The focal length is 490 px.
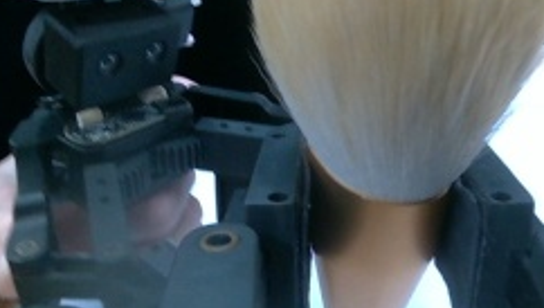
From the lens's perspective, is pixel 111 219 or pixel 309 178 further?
pixel 111 219

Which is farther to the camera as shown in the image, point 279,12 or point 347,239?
point 347,239

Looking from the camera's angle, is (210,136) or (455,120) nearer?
(455,120)

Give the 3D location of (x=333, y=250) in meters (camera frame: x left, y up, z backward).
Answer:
(-0.012, -0.018, -0.094)

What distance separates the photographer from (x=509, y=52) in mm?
58

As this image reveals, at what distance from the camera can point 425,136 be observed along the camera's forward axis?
6.5 cm

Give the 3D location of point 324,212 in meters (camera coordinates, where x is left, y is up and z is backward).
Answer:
(-0.010, -0.011, -0.089)

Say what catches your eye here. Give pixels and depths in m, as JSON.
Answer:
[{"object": "ferrule", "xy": [374, 252], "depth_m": 0.089}]

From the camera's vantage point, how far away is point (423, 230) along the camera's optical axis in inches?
3.31

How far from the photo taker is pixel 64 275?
0.450ft

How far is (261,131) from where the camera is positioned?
0.637 feet

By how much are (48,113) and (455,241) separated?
16.5 cm

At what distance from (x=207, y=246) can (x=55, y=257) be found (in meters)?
0.085

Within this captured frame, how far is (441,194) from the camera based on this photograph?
7.9 cm

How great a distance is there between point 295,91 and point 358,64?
1.2 centimetres

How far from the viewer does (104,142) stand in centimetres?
17.3

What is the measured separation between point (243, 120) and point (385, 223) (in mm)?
132

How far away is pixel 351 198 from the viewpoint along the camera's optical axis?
8.1cm
